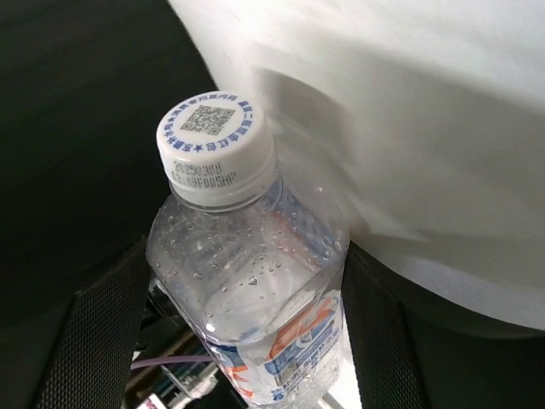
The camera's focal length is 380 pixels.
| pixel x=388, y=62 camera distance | 8 cm. |
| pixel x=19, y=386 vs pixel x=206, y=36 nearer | Pixel x=19, y=386. |
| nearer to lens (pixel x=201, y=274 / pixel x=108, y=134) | Pixel x=201, y=274. |
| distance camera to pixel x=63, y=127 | 12 cm. |
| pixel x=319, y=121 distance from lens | 12 cm. |
